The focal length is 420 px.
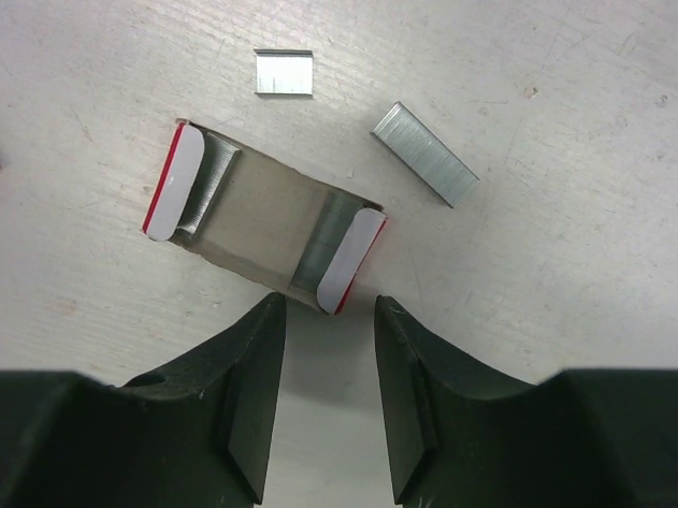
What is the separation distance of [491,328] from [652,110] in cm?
8.8

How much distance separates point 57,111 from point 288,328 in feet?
0.340

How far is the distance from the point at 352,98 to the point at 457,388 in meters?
0.097

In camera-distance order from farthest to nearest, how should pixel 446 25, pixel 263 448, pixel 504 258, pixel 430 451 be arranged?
1. pixel 504 258
2. pixel 446 25
3. pixel 263 448
4. pixel 430 451

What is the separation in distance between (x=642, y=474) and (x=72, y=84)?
16.0cm

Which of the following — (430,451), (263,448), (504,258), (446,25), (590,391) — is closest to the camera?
(590,391)

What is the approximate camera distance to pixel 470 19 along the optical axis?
0.415ft

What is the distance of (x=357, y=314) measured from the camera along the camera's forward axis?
0.152m

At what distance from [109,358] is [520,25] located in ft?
0.591

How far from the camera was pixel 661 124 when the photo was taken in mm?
135

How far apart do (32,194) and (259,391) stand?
0.107m

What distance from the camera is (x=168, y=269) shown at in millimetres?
147

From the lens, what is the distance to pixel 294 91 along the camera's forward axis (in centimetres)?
13.1

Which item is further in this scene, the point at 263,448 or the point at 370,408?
the point at 370,408

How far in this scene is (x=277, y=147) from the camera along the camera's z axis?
0.447 ft

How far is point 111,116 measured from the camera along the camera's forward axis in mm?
133

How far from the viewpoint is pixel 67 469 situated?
34 millimetres

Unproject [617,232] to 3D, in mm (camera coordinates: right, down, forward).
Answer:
(96, -7, 145)

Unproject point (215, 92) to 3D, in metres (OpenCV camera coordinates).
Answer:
(-0.039, -0.050, 0.131)

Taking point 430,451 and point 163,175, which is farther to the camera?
point 163,175

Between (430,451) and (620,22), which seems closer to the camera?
(430,451)

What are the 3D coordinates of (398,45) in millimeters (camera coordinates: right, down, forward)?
(18, -64, 128)

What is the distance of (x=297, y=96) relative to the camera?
132 millimetres
